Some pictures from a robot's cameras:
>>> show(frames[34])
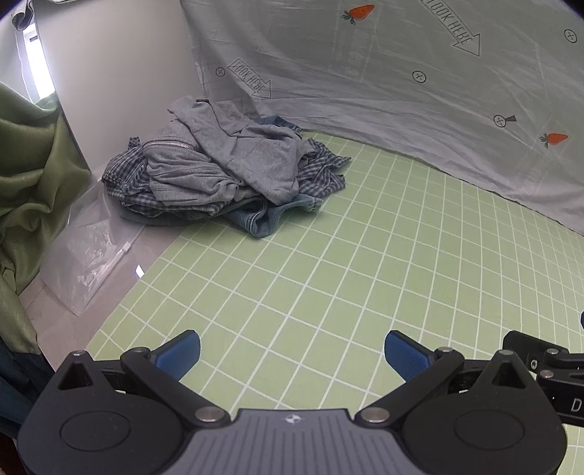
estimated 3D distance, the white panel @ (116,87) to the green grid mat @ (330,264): 59.4 cm
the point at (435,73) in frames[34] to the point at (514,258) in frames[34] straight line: 38.4 cm
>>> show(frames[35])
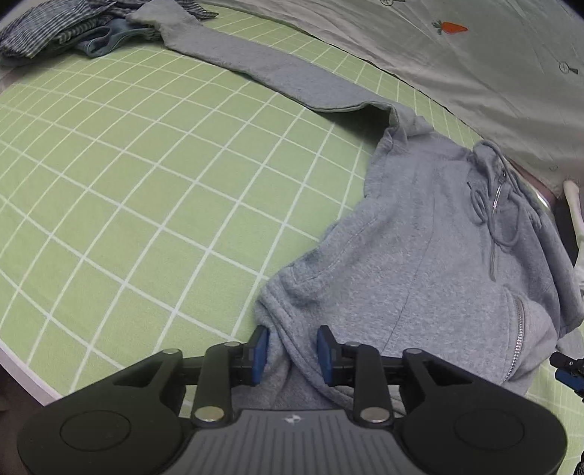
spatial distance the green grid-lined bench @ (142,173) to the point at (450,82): 62.1 cm
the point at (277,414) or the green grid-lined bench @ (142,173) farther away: the green grid-lined bench @ (142,173)
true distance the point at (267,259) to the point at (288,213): 4.4 cm
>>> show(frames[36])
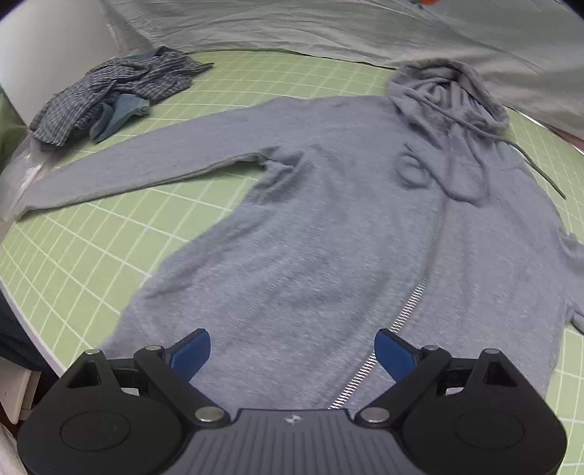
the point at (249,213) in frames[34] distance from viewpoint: 40.9 cm
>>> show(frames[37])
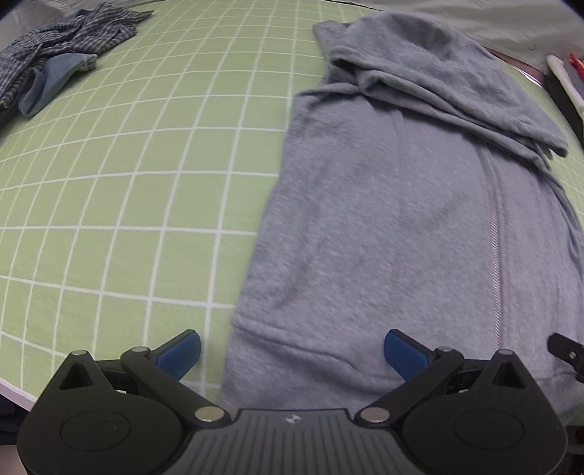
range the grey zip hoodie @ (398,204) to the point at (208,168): 12.9 cm
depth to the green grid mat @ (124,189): 17.2 cm
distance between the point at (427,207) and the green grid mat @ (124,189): 21.1 cm
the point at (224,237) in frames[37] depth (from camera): 16.2 cm
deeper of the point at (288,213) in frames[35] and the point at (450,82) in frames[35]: the point at (450,82) in frames[35]
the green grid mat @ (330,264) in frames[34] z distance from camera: 36.5 cm
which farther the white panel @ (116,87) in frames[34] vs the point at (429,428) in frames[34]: the white panel @ (116,87) in frames[34]
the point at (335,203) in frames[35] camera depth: 23.4 cm
